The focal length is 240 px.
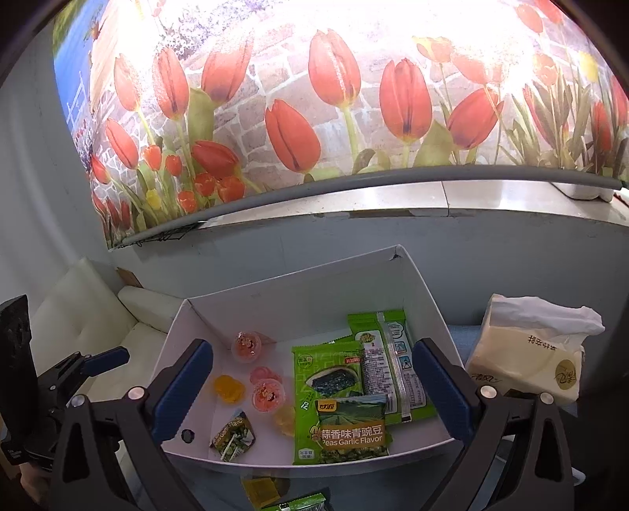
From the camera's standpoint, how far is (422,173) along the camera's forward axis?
0.248m

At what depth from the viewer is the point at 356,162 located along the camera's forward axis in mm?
270

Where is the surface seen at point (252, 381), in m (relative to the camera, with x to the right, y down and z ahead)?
(-0.076, 0.145, 0.289)

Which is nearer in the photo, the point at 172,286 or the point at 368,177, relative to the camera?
the point at 368,177

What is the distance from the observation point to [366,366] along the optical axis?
0.812 ft

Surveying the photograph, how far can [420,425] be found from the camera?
0.199m

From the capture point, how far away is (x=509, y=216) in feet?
0.765

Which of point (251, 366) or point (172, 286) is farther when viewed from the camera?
point (172, 286)

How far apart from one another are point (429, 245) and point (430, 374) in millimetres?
270

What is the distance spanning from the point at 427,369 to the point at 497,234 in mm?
281

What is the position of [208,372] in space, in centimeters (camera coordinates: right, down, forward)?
(-4.8, 4.7, 10.0)

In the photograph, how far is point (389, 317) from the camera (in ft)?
1.012

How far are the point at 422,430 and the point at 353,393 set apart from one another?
90 mm

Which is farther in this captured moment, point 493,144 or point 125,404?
point 493,144

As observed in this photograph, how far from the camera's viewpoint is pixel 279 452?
8.61 inches

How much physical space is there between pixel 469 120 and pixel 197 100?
0.353 meters

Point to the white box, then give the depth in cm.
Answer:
(299, 290), 29.0 cm

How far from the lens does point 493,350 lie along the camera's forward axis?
0.165 metres
